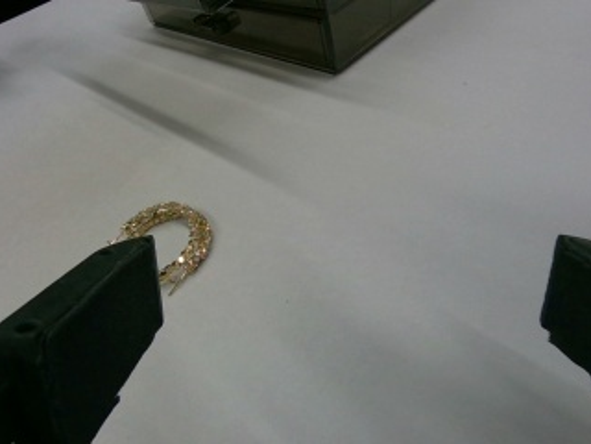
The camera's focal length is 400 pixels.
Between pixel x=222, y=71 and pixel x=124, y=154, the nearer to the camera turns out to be pixel x=124, y=154.
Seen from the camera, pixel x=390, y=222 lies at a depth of 162 millimeters.
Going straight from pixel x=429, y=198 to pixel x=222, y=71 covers 192 millimeters.
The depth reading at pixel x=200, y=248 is 176 millimeters.
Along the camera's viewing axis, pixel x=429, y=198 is 165 millimeters out.
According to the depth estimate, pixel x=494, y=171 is 166 millimeters from the camera.
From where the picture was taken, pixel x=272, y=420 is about 122 millimeters away.
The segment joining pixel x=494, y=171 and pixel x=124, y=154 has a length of 203 millimeters.
